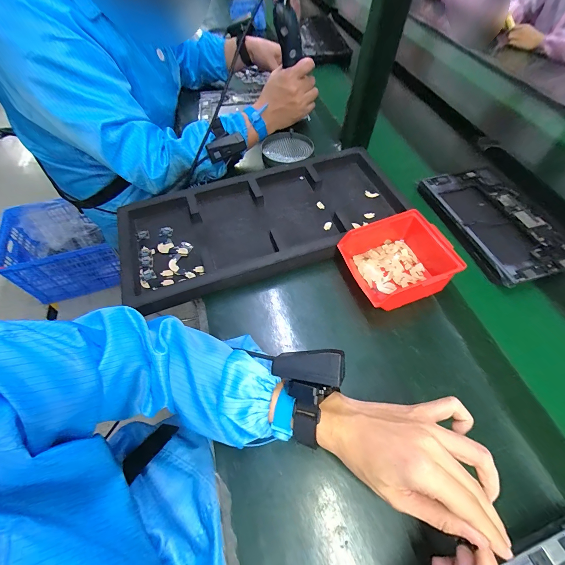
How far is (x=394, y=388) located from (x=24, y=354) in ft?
1.221

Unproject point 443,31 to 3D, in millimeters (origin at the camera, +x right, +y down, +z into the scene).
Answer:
(815, -1272, 1421)

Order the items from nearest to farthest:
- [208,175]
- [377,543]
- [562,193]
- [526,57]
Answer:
[377,543] → [208,175] → [562,193] → [526,57]

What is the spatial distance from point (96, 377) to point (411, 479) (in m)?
0.277

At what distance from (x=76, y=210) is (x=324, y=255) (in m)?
1.284

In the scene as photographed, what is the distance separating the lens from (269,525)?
28.2 centimetres

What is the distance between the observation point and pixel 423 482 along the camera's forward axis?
21.7 centimetres

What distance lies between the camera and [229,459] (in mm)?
315

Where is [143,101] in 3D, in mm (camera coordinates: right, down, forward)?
(-268, -350, 543)

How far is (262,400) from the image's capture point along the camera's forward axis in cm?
28.6

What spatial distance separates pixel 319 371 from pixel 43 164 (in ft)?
2.421

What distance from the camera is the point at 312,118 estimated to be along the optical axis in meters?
0.663

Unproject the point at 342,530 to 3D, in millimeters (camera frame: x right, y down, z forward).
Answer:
(60, 249, 282)

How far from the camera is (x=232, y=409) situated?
27.7cm

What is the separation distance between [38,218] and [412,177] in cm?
145.0

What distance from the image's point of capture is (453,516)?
0.219 m

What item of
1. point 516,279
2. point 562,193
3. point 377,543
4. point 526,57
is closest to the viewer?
point 377,543

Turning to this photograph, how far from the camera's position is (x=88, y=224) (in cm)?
129.2

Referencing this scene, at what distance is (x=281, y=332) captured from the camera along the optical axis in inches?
15.66

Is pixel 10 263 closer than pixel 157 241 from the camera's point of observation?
No

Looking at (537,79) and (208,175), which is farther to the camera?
(537,79)

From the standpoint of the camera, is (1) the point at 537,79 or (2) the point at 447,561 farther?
(1) the point at 537,79

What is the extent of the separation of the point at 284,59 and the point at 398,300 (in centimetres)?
44.3
